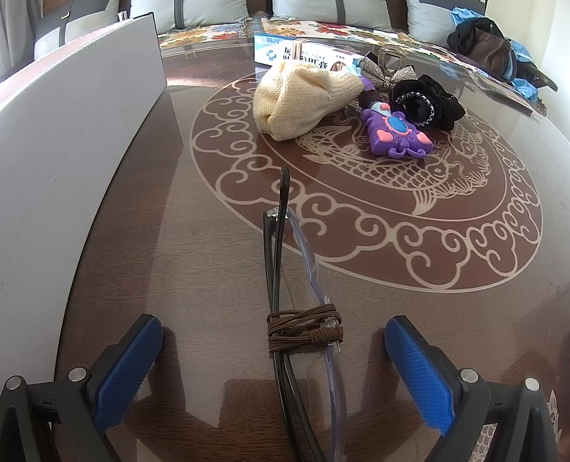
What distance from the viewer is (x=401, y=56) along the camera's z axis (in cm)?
24.1

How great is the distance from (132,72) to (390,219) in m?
0.241

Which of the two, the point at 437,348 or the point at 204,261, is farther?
the point at 204,261

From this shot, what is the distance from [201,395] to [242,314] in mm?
42

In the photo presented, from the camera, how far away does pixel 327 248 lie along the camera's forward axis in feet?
0.456

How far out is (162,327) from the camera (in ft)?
0.360

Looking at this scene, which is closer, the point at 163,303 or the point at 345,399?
the point at 345,399

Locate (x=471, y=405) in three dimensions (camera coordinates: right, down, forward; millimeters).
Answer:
(53, 47, 48)

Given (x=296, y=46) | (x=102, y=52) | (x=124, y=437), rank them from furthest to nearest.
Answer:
(x=296, y=46)
(x=102, y=52)
(x=124, y=437)

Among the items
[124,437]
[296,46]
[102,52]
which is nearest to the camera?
[124,437]

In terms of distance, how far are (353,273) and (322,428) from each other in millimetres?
76

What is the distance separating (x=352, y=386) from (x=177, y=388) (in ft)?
0.249

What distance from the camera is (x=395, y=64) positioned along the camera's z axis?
25.2cm

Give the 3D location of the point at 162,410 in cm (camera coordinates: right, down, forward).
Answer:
(-5.2, 7.7, 8.6)

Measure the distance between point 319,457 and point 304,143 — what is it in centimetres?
19.4

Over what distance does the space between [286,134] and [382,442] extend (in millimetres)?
191

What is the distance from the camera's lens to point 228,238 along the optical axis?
14.0 centimetres

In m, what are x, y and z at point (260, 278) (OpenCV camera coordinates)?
(-0.012, 0.023, 0.127)

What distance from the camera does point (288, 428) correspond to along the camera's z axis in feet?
0.284

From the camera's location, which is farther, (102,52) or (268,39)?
(268,39)

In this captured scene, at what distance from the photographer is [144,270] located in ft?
0.415

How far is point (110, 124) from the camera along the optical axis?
15.7cm

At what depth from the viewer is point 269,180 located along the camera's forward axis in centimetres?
16.8
